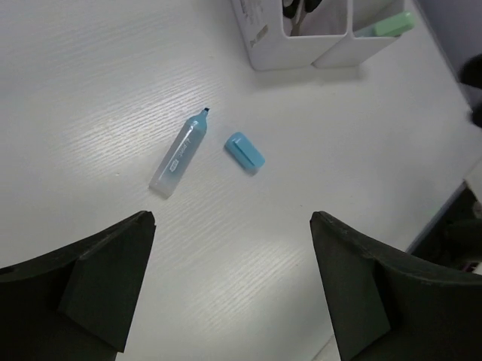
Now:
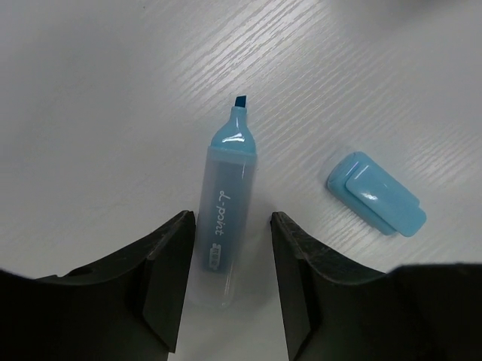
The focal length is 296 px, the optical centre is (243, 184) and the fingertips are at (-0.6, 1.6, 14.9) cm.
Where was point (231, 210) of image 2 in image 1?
[189, 147]
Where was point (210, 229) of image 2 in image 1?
[175, 153]
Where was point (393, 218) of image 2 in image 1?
[253, 159]
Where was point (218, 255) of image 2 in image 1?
[176, 165]
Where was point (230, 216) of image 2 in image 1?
[188, 150]
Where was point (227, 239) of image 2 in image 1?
[182, 158]
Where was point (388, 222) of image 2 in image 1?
[251, 161]
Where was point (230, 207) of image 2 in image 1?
[189, 146]
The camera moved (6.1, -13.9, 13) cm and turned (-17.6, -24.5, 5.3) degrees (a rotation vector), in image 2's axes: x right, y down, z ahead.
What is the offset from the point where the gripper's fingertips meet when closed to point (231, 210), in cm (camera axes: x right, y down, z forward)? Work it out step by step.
In image 1: (189, 147)
Lens distortion: small
With the camera's turn undone = (189, 147) rotated by (17.6, 24.5, -5.3) degrees = (311, 45)
Parallax in y = 45 - 210 = -165 px
Pixels from centre = 45 - 184 = -139 px
Depth = (focal length * move down - pixels from centre * move ahead) / parallax = (296 * (-13.9) - (-139) * 13) / (-165) = (-4114.4 - (-1807)) / (-165) = -2307.4 / (-165) = 14.0 cm
Right of the camera = (x - centre x) * depth / focal length = (231 - 243) * 14.0 / 296 = -0.6 cm
Down from the camera = (y - centre y) * depth / focal length = (210 - 184) * 14.0 / 296 = 1.2 cm
From the fingertips = (right, down, depth) - fingertips = (-0.6, 1.2, 14.0) - (-0.6, 1.6, 14.9) = (0.0, -0.4, -0.9) cm
Is that point where the fingertips would close? maybe
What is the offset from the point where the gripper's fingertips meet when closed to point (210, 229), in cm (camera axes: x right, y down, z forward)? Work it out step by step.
In image 1: (175, 153)
Lens distortion: small
With the camera's turn undone = (175, 153) rotated by (17.6, 24.5, -5.3) degrees = (297, 55)
Parallax in y = 55 - 229 = -174 px
Pixels from centre = 55 - 184 = -129 px
Depth = (focal length * move down - pixels from centre * move ahead) / parallax = (296 * (-13.9) - (-129) * 13) / (-174) = (-4114.4 - (-1677)) / (-174) = -2437.4 / (-174) = 14.0 cm
Right of the camera = (x - centre x) * depth / focal length = (210 - 243) * 14.0 / 296 = -1.6 cm
Down from the camera = (y - centre y) * depth / focal length = (229 - 184) * 14.0 / 296 = 2.1 cm
From the fingertips = (right, down, depth) - fingertips = (-1.6, 2.1, 14.0) - (-0.6, 1.6, 14.9) = (-1.0, 0.5, -0.9) cm
Is that point where the fingertips would close? yes
